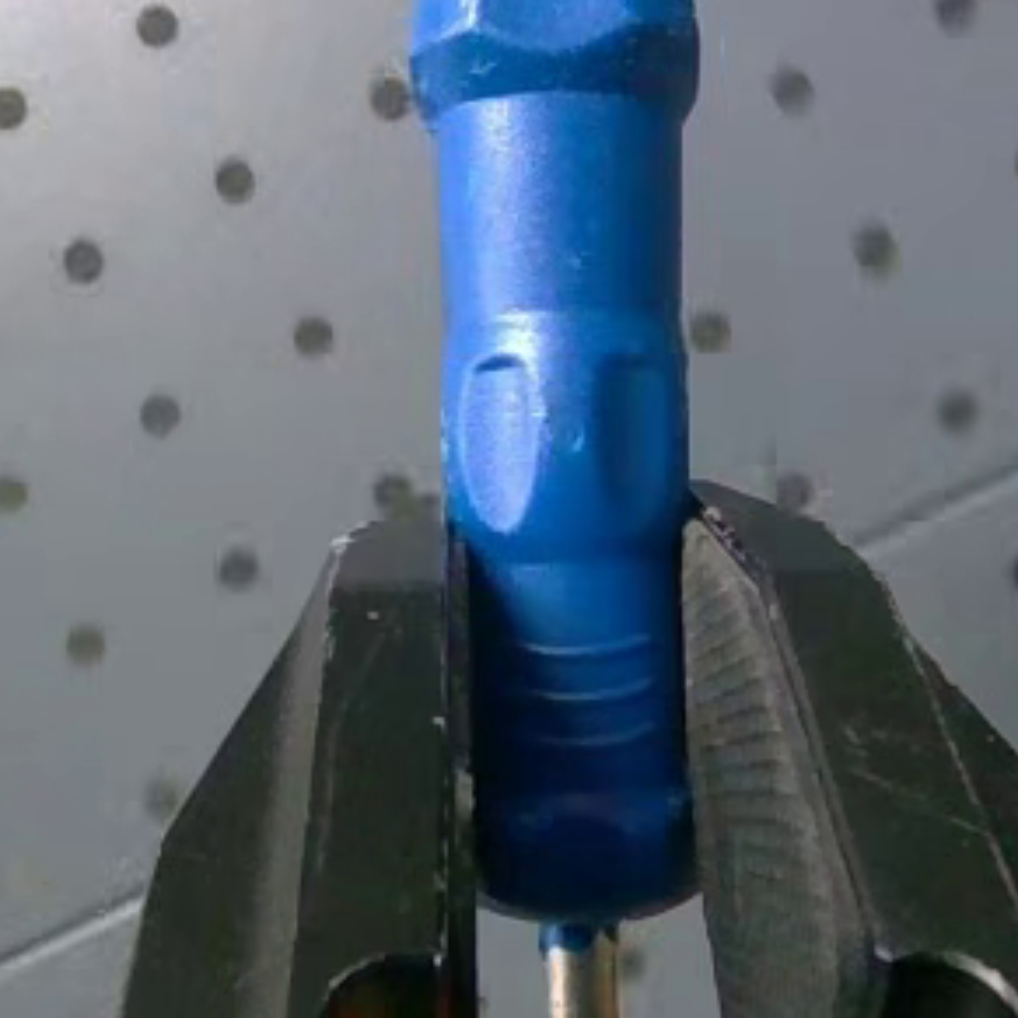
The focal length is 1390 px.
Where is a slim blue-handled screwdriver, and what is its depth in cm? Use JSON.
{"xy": [554, 43], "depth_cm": 9.5}
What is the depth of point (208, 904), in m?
0.066
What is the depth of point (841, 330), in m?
0.197
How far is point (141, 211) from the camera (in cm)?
20.4
